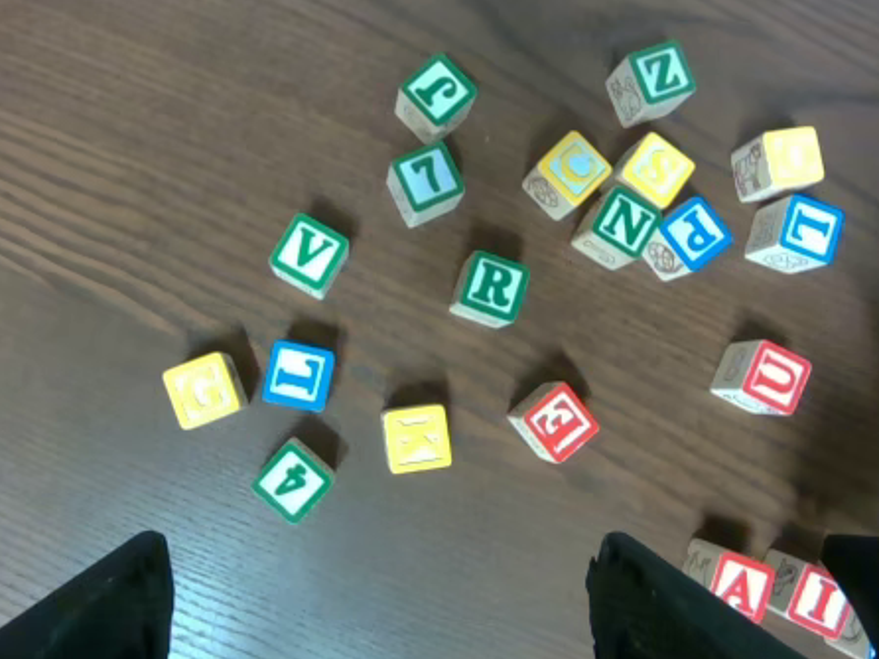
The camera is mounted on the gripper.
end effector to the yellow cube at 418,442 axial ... 19.0 centimeters
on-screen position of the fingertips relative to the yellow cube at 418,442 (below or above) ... below
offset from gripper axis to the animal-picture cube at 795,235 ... right 21.8 centimeters, down 2.3 centimeters
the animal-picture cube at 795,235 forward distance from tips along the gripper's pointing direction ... 25.2 centimeters
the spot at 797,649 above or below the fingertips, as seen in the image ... below
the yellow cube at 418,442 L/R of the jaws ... right
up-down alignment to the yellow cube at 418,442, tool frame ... down 10.9 centimeters
